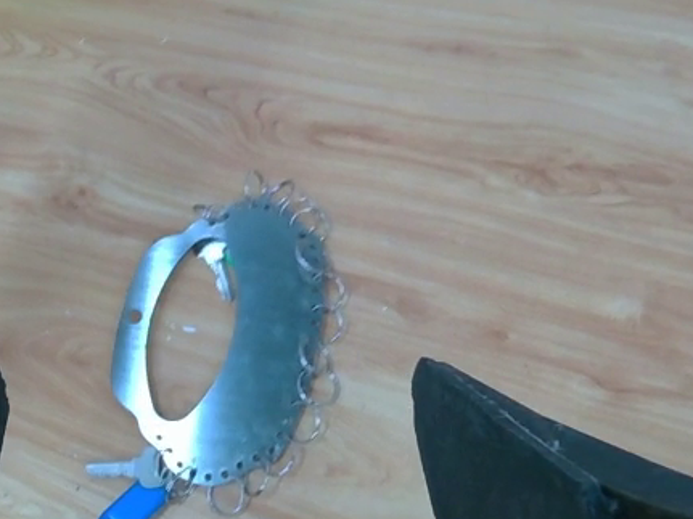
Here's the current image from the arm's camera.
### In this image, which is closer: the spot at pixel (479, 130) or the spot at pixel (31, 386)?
The spot at pixel (31, 386) is closer to the camera.

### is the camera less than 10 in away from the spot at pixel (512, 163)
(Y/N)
N.

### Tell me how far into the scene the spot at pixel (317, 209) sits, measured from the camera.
17.1 in from the camera.

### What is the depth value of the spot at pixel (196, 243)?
Around 16.6 in.

